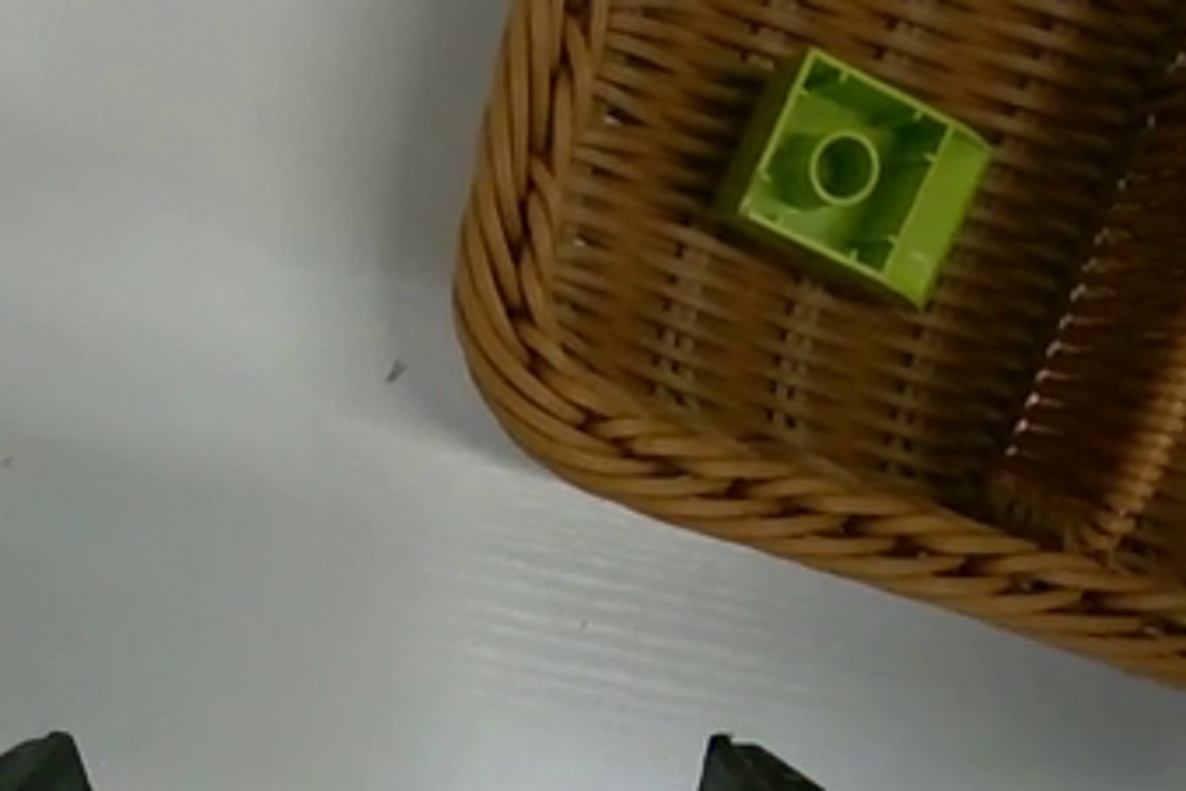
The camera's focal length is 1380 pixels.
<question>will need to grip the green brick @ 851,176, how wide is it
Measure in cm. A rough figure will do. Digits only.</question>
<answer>4</answer>
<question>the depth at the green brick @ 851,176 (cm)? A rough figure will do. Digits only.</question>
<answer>25</answer>
